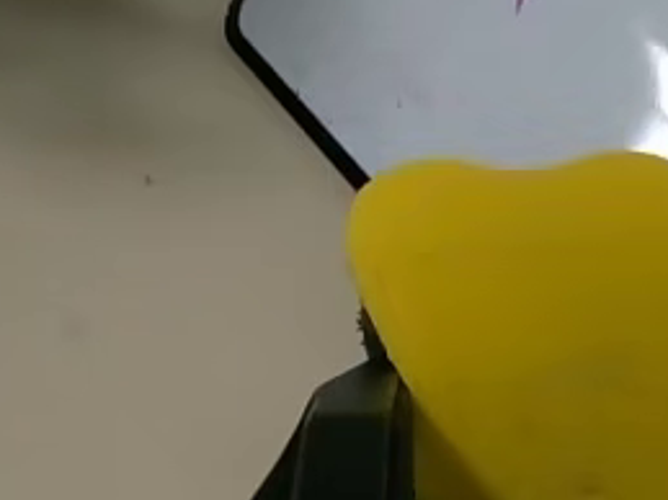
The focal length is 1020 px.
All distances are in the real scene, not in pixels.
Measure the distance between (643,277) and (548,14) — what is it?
13.4 cm

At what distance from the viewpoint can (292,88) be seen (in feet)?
0.84

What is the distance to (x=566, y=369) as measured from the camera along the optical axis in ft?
0.29

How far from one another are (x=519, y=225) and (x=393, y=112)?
142mm

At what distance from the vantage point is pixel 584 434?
87 millimetres

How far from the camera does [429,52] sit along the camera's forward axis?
23.3 cm

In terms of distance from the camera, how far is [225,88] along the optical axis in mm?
268

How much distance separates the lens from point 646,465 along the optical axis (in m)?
0.09

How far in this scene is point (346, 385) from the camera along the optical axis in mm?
91

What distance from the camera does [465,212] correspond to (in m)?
0.10

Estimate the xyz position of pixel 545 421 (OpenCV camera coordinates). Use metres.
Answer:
(0.019, 0.015, 0.088)

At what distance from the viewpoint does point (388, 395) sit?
0.09m

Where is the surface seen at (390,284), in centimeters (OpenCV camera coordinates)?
(0.5, 0.3, 9.5)

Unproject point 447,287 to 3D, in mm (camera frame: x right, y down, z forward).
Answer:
(11, 3, 95)
